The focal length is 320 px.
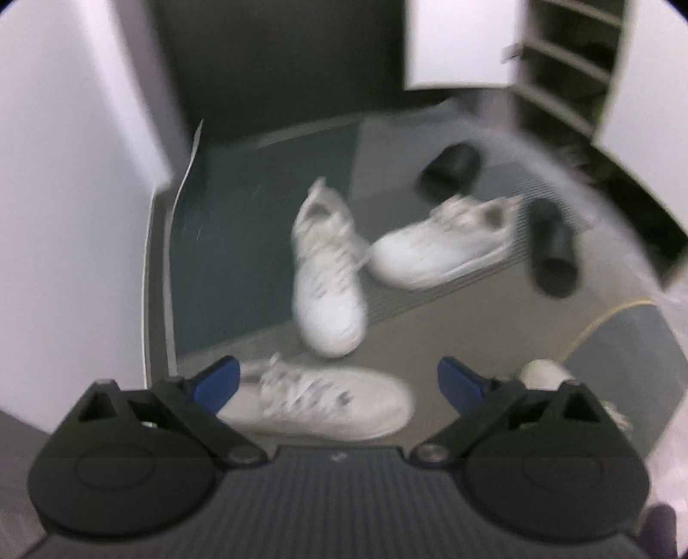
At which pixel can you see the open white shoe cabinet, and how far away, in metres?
[559, 73], 0.734 metres

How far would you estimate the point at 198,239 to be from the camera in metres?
0.62

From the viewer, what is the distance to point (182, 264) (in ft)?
1.93

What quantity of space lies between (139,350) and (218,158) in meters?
0.61

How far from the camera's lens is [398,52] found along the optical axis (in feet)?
2.57

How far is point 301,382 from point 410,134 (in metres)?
0.76

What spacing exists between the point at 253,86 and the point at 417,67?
0.46 m

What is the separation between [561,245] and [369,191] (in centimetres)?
42.1

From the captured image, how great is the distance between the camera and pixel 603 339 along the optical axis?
1.450ft

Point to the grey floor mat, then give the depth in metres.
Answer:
(473, 336), 0.473 metres

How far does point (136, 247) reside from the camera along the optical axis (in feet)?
1.64

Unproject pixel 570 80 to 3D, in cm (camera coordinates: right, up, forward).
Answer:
(79.5, 71.7, 71.4)

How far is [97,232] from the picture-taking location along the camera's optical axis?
364mm

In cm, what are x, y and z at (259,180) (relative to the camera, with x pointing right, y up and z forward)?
(-19.7, 25.4, 72.5)

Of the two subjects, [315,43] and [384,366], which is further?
[315,43]

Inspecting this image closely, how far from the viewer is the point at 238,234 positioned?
623mm

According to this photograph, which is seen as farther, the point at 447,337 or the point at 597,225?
the point at 597,225

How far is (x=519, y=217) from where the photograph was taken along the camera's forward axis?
2.033 feet

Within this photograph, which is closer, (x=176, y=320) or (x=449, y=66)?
(x=176, y=320)
